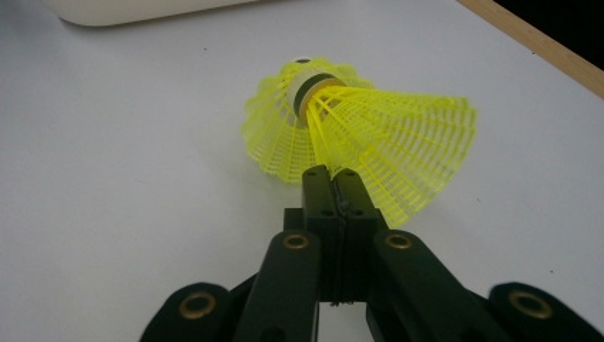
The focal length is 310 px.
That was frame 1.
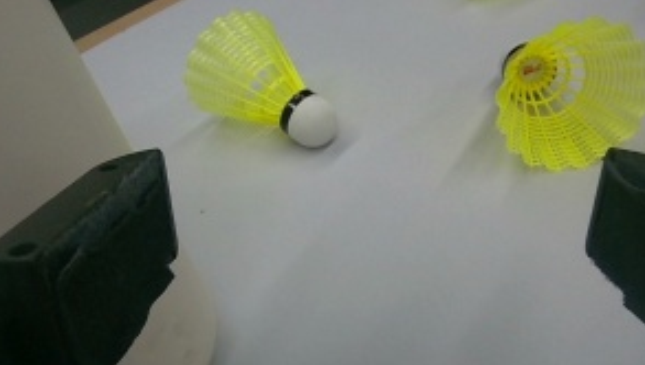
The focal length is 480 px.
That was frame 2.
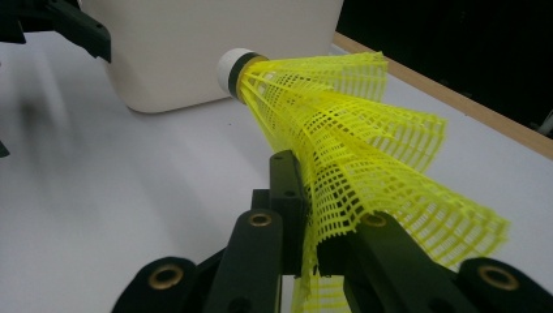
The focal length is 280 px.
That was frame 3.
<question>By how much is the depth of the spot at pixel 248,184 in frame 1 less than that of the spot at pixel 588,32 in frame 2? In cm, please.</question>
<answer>4.4</answer>
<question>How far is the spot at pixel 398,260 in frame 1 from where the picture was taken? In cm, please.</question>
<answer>6.5</answer>
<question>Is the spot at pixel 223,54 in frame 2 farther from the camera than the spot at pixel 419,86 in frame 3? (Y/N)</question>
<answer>N</answer>
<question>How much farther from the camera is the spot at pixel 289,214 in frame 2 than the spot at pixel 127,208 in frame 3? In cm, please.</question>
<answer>3.2</answer>
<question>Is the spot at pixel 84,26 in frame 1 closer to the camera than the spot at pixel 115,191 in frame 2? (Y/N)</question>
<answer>N</answer>
